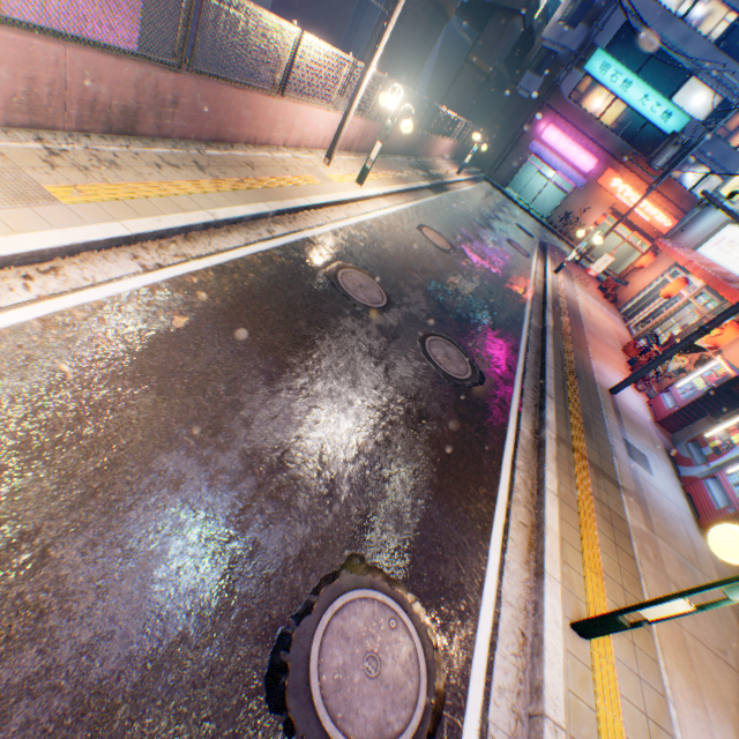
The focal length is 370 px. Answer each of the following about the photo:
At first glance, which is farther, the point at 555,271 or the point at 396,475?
the point at 555,271

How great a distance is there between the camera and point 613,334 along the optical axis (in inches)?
589

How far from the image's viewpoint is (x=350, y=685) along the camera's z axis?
274cm

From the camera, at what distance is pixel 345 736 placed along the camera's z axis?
2.54 metres

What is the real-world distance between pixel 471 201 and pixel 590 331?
10.2 meters

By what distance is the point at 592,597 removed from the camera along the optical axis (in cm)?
435

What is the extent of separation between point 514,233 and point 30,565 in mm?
21881

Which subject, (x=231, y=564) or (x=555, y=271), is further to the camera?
(x=555, y=271)

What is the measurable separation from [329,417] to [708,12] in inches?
1412

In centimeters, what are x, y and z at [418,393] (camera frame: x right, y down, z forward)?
(75, 36, 564)

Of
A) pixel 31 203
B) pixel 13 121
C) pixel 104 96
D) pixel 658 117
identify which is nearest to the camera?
pixel 31 203

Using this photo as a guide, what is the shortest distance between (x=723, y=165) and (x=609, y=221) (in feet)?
24.4

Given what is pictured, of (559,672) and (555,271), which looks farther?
(555,271)

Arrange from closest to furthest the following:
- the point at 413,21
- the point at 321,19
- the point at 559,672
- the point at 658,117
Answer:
the point at 559,672 < the point at 413,21 < the point at 321,19 < the point at 658,117

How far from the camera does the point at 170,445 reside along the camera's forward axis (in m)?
3.21

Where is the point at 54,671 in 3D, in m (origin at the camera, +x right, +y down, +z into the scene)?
(-1.76, 1.69, 2.07)

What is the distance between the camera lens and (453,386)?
6.29m

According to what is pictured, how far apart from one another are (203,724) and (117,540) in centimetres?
127

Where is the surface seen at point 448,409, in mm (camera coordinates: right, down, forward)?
(1234, 622, 5766)

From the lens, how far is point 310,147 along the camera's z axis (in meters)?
9.95

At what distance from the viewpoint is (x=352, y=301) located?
6406mm

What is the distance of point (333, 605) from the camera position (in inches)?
120

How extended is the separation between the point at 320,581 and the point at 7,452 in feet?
8.22
